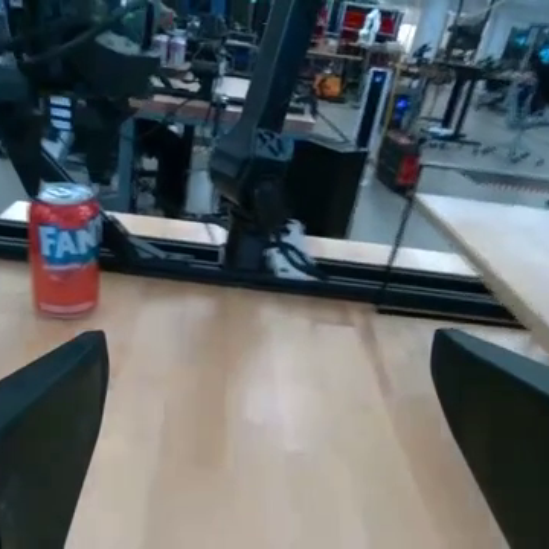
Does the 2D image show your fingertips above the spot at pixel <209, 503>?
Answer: Yes.
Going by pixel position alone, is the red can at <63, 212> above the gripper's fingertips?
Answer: Yes.
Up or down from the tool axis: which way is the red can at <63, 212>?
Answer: Down.
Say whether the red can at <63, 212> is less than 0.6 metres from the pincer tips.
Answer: Yes.
